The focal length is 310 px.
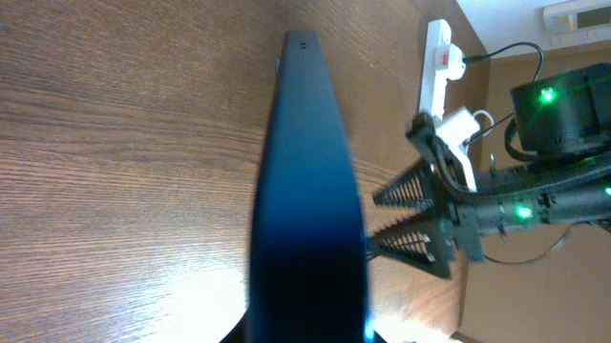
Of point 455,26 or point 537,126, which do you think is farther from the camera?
point 455,26

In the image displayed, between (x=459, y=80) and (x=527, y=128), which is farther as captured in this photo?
(x=459, y=80)

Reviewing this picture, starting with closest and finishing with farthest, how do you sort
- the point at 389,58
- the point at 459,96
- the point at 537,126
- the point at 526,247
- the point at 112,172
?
the point at 112,172 < the point at 537,126 < the point at 389,58 < the point at 459,96 < the point at 526,247

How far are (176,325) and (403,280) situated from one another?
43.5cm

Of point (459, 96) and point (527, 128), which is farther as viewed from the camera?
point (459, 96)

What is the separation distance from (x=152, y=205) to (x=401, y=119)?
1.339 ft

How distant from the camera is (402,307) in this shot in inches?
22.71

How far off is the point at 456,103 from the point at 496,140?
29.3 cm

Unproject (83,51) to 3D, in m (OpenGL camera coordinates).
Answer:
(-0.138, 0.075, -0.191)

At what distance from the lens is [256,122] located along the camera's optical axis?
29.3 cm

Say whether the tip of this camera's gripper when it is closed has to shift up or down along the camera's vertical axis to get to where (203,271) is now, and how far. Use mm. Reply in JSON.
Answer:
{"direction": "down", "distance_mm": 51}

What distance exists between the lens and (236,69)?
10.72 inches

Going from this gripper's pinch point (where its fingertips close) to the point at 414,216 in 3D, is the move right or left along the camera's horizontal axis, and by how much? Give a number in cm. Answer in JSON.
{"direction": "right", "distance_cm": 9.7}

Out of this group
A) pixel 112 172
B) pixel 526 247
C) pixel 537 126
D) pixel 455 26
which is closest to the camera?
pixel 112 172

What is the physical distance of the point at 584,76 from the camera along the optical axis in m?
0.231

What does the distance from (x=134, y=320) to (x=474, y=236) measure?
0.277m

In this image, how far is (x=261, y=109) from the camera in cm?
29.6

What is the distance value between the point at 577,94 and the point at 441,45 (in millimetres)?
353

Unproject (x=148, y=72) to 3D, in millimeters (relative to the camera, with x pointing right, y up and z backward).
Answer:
(-112, 71, -219)

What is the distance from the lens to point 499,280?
0.869 m

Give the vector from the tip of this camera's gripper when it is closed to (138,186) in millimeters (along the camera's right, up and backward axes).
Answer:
(-119, 23, -125)

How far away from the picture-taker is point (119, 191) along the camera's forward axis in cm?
21.2

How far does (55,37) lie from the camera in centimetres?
18.0

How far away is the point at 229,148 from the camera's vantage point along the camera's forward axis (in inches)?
10.76

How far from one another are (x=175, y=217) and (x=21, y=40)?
14.1 cm

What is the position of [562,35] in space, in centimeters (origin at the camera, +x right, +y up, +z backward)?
(61.2, 32.6, -73.1)

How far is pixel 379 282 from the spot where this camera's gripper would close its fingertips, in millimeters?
446
